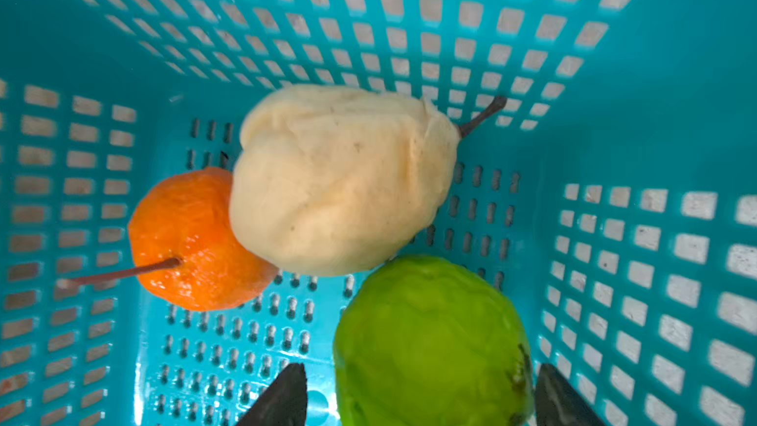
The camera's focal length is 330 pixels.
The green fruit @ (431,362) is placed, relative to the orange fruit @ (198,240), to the right in this shot.
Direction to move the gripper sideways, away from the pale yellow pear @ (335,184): right.
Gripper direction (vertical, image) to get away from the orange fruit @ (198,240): down.
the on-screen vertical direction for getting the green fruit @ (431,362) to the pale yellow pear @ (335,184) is up
